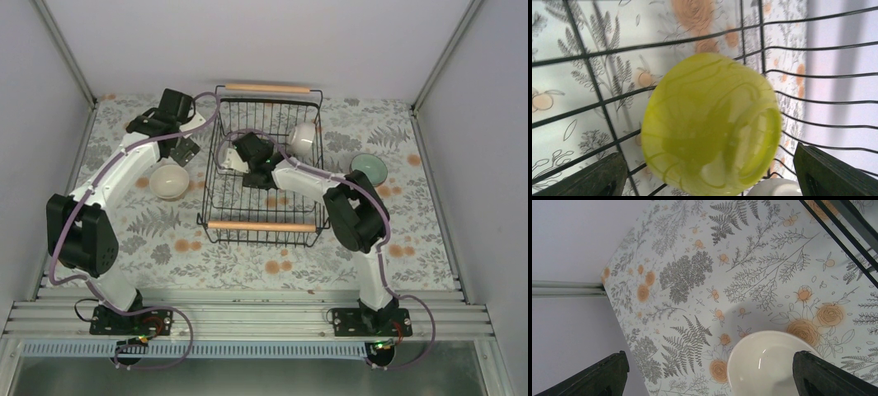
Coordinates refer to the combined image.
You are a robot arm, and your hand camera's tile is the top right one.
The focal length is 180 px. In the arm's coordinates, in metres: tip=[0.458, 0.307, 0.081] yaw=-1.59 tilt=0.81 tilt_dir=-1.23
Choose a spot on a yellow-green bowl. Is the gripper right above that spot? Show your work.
Yellow-green bowl: pixel (711, 122)
Going straight down, the gripper lands at: (708, 161)
Gap right in the picture ≈ 0.005 m
Gap up in the picture ≈ 0.021 m
Picture right, in the arm's axes = (cos(yaw), sin(yaw)) = (cos(-1.59), sin(-1.59)) = (-0.019, -1.000)
Picture up, in the arm's axes = (-sin(yaw), cos(yaw)) = (1.000, -0.019)
Move = gap right × picture right + gap up × picture up = 0.005 × (-0.019, -1.000) + 0.021 × (1.000, -0.019) = (0.021, -0.005) m
Target = tip + move = (0.458, 0.307) + (0.021, -0.005) = (0.479, 0.302) m
Distance to move = √(0.021² + (-0.005)²) = 0.022 m
Lined up (within 0.02 m)? 0.022 ≥ 0.02, so no
